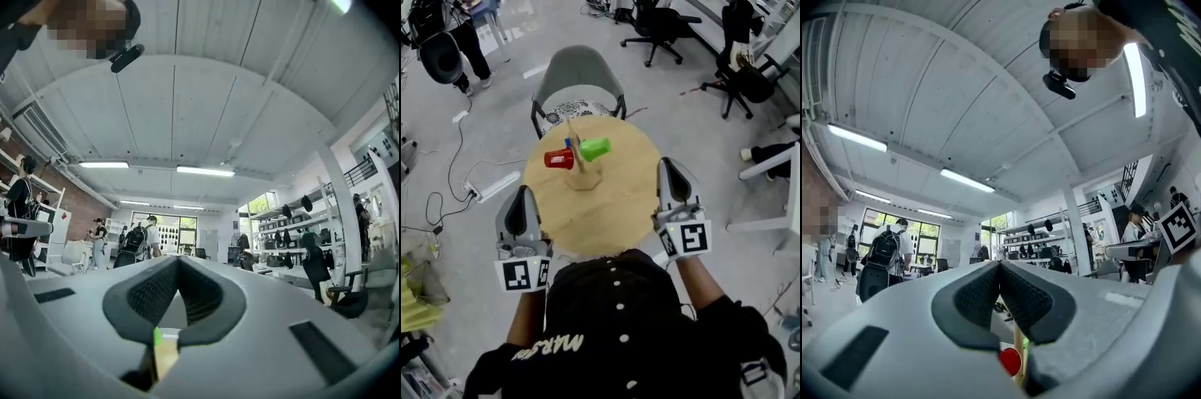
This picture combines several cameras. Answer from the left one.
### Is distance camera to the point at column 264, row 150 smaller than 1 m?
Nope.

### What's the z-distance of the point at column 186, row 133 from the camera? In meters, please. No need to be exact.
1.88 m from the camera.

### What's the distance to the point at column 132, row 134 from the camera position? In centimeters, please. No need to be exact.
The depth is 179 cm.

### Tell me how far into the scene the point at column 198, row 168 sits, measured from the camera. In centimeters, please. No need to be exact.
It's about 224 cm away.

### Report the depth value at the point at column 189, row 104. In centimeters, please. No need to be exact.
Close to 141 cm.

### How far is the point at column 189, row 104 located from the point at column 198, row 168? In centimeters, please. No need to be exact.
Estimated: 112 cm.

